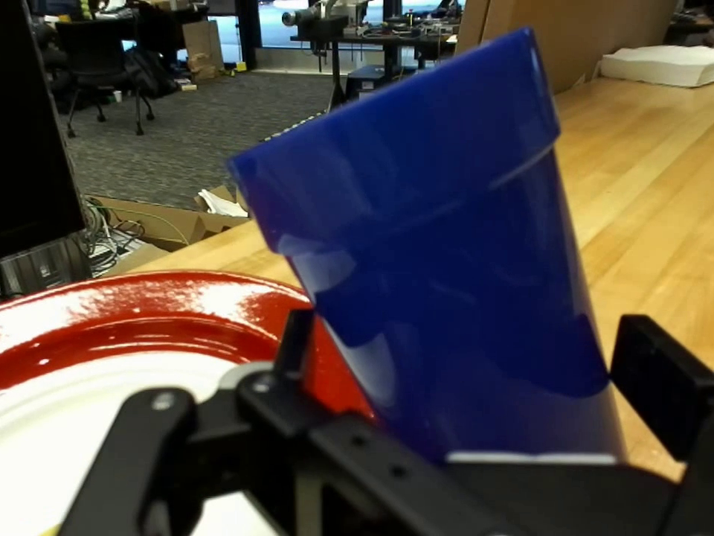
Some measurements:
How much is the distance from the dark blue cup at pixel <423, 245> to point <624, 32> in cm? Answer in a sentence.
I get 116.2 centimeters.
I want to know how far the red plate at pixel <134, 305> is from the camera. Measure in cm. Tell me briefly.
Looks like 28.7 centimeters.
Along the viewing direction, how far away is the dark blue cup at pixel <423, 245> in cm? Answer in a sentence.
I'd estimate 11.0 centimeters.
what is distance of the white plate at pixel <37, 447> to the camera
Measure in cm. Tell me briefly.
About 21.6 centimeters from the camera.
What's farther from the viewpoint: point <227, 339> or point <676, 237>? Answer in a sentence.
Point <676, 237> is the farther one.
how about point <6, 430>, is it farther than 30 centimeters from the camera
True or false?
False.
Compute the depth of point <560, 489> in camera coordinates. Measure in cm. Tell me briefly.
Maybe 8.8 centimeters.
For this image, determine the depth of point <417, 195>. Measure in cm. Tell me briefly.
Roughly 10.5 centimeters.
